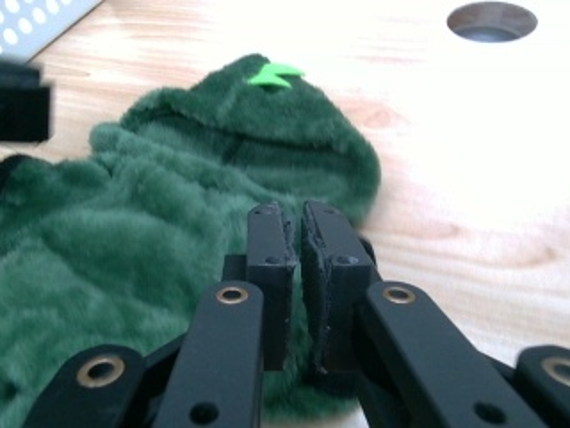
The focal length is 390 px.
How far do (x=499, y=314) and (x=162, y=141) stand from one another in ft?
0.528

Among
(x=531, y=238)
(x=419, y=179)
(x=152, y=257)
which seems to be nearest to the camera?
(x=152, y=257)

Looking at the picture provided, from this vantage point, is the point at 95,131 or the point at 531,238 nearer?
the point at 531,238

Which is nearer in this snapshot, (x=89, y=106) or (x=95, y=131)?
(x=95, y=131)

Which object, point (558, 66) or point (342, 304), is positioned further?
point (558, 66)

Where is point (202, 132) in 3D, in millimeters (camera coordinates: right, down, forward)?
(-41, -40, 190)

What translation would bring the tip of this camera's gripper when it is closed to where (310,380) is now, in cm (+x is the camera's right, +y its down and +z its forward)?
(0.5, 3.8, -1.0)

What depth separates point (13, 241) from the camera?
151 millimetres

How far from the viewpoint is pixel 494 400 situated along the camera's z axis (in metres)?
0.049

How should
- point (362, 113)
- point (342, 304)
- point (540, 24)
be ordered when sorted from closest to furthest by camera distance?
point (342, 304) → point (362, 113) → point (540, 24)

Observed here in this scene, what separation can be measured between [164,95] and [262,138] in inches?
2.31

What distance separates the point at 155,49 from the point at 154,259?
0.205m

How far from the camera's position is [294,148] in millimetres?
179

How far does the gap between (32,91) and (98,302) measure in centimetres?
8.1

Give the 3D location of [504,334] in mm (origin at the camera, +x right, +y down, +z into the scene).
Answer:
(73, 40, 134)

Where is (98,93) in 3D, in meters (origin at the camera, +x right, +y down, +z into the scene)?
(-0.124, -0.080, 0.249)

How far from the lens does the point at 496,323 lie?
0.446 ft

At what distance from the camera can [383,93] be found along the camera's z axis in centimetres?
21.5

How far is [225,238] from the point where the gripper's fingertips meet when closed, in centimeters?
3.2

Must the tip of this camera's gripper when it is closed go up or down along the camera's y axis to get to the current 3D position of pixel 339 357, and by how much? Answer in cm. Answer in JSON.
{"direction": "down", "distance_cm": 2.4}

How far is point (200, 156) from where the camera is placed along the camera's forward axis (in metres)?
0.183

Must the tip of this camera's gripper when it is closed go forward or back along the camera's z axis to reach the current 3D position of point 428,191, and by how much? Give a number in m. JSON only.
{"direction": "forward", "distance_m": 0.060}

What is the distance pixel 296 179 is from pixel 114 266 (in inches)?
3.31

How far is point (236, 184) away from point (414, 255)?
0.255 feet

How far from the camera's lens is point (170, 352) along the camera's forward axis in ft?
0.214

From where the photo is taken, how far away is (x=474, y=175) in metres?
0.175

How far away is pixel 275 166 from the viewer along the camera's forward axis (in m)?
0.179
